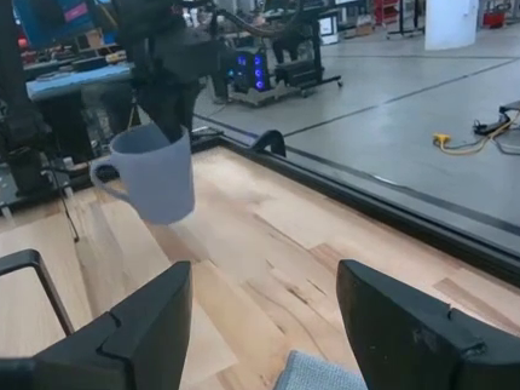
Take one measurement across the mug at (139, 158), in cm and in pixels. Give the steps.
Physical size ≈ 11.2 cm
Opposite edges: (137, 126), (145, 219)
Size in the image = √((145 − 137)² + (219 − 126)²) = 93 px
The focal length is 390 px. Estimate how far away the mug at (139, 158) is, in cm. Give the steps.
Distance from the camera = focal length × physical size / size in the image = 390 × 11.2 / 93 = 47.0 cm
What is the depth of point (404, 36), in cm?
640.0
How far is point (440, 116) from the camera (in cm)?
357.1
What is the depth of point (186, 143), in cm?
44.5
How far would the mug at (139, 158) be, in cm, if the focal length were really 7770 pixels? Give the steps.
Distance from the camera = focal length × physical size / size in the image = 7770 × 11.2 / 93 = 935.7 cm
